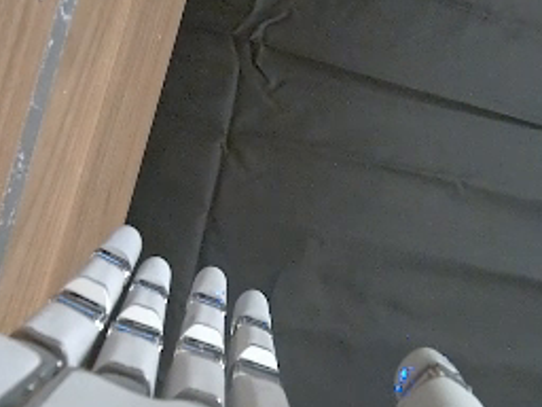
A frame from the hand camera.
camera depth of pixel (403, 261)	56.1 cm
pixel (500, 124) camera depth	59.9 cm
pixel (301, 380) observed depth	52.4 cm
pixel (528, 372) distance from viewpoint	55.3 cm
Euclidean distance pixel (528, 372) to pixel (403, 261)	19.0 cm
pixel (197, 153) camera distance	56.2 cm
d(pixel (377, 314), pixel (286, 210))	15.4 cm
